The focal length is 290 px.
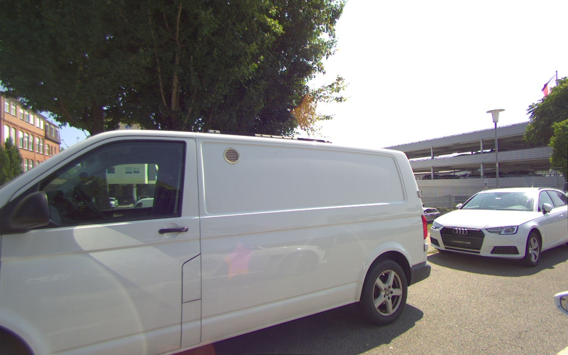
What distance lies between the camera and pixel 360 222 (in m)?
3.13

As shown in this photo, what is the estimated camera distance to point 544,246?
594cm

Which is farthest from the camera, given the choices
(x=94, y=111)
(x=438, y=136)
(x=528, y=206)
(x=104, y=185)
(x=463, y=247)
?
(x=438, y=136)

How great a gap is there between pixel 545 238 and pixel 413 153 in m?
54.4

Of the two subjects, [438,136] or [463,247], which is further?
[438,136]

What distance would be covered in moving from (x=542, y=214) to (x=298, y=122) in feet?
19.0

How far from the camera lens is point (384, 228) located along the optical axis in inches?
129

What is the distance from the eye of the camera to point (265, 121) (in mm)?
8030

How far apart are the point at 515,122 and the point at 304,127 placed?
38714mm

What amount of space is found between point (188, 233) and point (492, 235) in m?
5.61

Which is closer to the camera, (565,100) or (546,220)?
(546,220)

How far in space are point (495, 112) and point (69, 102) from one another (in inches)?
585

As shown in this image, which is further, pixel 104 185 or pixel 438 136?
pixel 438 136

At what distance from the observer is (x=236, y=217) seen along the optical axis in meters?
2.46

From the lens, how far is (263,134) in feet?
25.3

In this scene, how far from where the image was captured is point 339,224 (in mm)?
2991

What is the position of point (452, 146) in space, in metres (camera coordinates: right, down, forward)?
(27.01, -5.16, 47.36)

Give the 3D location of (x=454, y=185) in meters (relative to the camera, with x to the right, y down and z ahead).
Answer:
(24.69, 0.77, 42.81)

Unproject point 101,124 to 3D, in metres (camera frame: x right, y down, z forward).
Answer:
(-3.90, -1.11, 6.13)

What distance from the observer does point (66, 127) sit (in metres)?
5.24

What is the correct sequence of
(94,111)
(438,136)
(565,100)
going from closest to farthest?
(94,111) < (565,100) < (438,136)

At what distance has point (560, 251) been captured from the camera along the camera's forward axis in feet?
23.2

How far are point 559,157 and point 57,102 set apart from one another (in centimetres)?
2617
